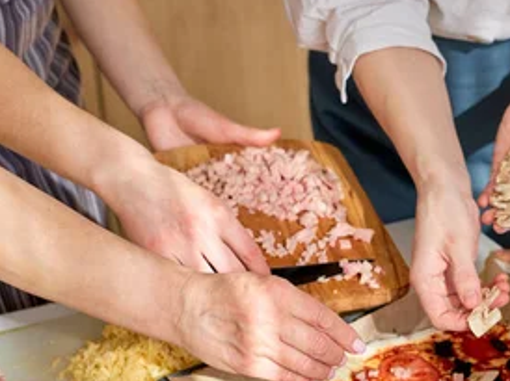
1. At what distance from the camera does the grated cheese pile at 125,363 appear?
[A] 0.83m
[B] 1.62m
[B]
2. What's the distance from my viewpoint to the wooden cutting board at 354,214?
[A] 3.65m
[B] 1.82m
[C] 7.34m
[B]
